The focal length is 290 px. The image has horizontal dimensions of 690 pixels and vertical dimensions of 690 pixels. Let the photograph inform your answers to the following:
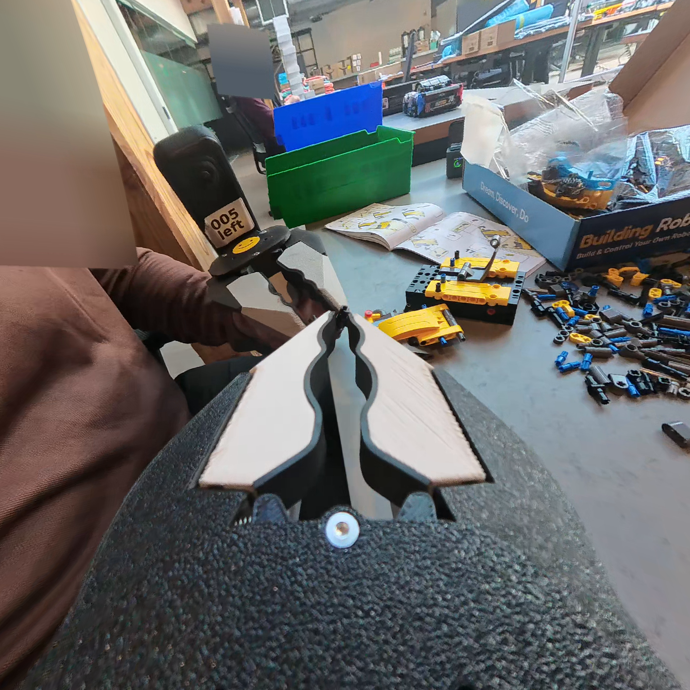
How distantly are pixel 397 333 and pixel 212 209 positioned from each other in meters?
0.18

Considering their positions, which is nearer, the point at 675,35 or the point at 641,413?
the point at 641,413

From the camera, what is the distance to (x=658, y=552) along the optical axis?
0.14 meters

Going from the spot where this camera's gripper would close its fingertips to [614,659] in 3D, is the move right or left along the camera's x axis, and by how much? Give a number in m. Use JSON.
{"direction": "right", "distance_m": 0.037}

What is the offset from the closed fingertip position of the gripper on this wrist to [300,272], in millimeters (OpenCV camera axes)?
(-29, -33, 36)

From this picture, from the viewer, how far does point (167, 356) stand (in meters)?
1.54

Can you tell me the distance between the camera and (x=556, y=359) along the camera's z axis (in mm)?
228

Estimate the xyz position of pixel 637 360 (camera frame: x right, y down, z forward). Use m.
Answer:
(0.220, 0.012, 0.218)

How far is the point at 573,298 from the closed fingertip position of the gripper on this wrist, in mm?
248

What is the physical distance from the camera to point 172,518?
5.7 cm

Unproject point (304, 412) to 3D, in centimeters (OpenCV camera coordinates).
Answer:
(-1.1, 1.9, 8.1)

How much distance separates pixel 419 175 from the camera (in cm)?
67.3

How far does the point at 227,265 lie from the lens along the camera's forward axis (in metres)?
0.23

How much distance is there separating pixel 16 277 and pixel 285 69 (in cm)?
461.2

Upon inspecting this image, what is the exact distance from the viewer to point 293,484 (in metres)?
0.07

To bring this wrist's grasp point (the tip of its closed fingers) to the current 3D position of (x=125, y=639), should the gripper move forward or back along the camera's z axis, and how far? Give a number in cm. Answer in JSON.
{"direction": "back", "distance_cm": 11.3}

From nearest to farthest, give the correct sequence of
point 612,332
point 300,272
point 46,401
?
point 300,272 → point 46,401 → point 612,332

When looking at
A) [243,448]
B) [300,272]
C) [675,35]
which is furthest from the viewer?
[675,35]

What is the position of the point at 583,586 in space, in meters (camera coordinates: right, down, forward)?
(0.040, 0.040, 0.048)

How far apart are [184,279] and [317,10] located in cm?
723.4

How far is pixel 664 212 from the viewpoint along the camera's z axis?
265 mm

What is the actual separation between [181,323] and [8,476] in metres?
0.20

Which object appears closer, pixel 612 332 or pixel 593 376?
pixel 593 376

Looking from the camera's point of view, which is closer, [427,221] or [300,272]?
[300,272]

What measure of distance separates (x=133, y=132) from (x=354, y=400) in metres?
0.92

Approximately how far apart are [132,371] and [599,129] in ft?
1.71

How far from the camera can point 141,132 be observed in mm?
767
